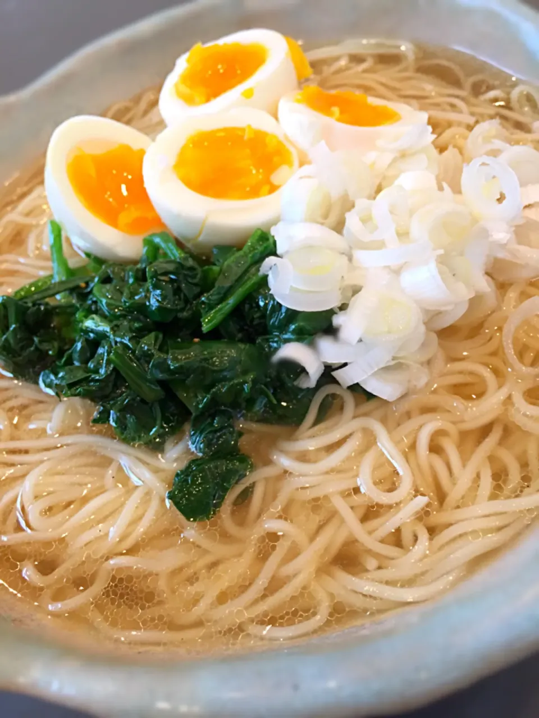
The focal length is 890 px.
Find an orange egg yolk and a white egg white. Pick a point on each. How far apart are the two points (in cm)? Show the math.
Orange egg yolk: pixel (231, 162), depth ≈ 28.7 cm
White egg white: pixel (202, 208), depth ≈ 27.9 cm
Offset in the image plane ≈ 1.8 cm
Depth offset = 28.7 − 27.9 = 0.8 cm
Straight-line distance = √(offset in the image plane² + depth offset²) = √(1.8² + 0.8²) = 2.0 cm
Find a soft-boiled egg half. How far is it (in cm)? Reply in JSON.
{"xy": [219, 176], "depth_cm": 28.5}
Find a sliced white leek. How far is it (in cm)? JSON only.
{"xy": [307, 237], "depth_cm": 25.7}
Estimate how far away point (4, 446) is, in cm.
28.5
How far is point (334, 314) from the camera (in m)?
0.26
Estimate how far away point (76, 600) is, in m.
0.25
